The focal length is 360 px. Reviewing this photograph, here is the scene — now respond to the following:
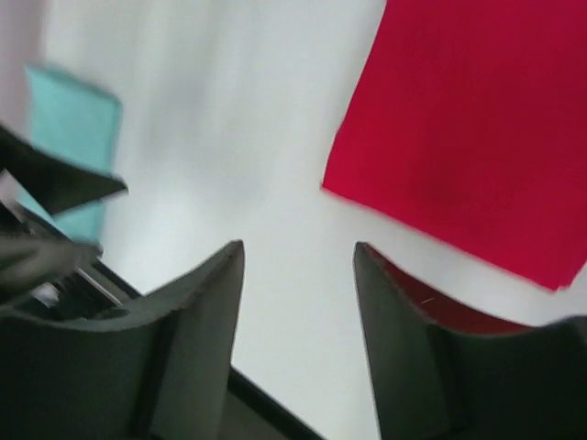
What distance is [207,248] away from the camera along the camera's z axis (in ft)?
1.474

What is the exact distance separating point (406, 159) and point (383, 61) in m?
0.089

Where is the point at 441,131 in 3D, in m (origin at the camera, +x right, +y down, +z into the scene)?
(0.121, -0.077, 0.300)

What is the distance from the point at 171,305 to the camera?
0.257ft

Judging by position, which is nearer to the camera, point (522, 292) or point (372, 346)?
point (372, 346)

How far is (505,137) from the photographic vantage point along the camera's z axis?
11.00 inches

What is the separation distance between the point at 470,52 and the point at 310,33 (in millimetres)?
154

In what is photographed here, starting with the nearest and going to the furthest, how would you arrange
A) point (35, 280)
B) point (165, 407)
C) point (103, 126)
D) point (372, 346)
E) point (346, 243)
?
point (165, 407) → point (372, 346) → point (35, 280) → point (346, 243) → point (103, 126)

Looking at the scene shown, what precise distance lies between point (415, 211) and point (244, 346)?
265mm

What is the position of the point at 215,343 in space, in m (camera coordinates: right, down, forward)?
(-0.024, 0.035, 0.105)

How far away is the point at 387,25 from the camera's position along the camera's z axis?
0.313 metres

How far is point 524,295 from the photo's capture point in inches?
11.60

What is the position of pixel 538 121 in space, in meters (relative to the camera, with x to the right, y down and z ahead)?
(0.182, -0.077, 0.268)

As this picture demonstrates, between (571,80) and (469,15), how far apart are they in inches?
3.62

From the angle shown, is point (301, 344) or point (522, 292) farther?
point (301, 344)

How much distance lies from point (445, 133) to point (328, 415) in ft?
1.040

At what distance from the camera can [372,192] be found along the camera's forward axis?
1.092ft

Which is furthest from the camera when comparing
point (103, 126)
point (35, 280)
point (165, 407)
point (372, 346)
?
point (103, 126)

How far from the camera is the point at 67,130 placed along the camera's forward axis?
0.539 meters

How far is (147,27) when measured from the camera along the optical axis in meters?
0.458

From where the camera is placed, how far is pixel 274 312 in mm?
413

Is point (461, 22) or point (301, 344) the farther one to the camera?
point (301, 344)

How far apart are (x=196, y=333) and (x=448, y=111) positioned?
283 mm
